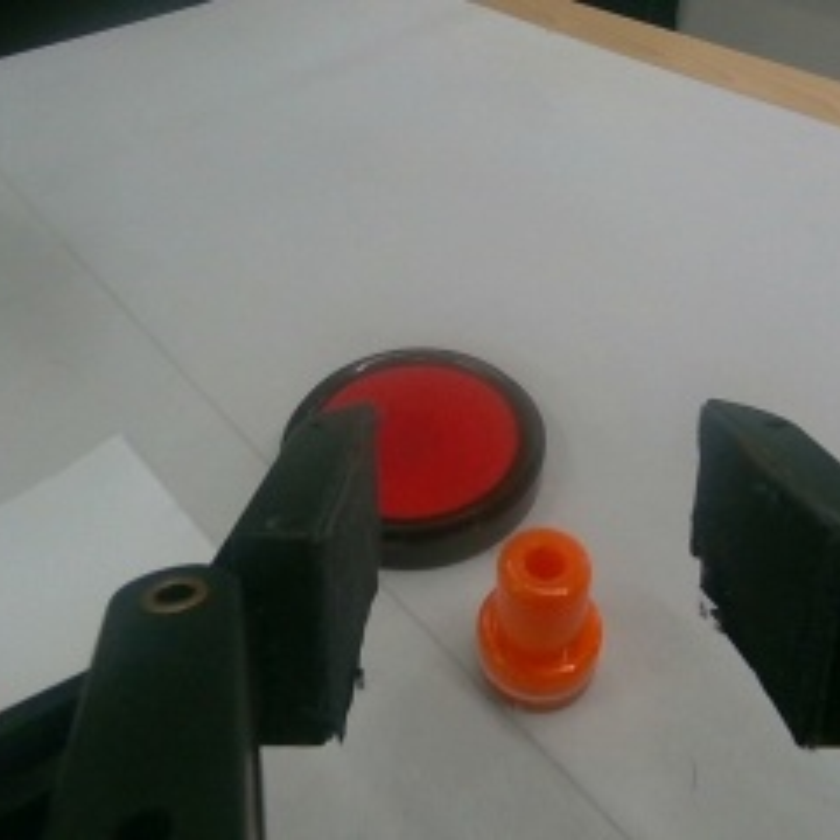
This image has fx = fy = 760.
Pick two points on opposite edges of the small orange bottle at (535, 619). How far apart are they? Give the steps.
Physical size ~ 2.5 cm
Edges: (481, 619), (600, 619)
Apparent size = 600 - 481 = 119 px
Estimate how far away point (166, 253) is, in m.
0.289
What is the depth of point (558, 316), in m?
0.255
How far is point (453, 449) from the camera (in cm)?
19.8
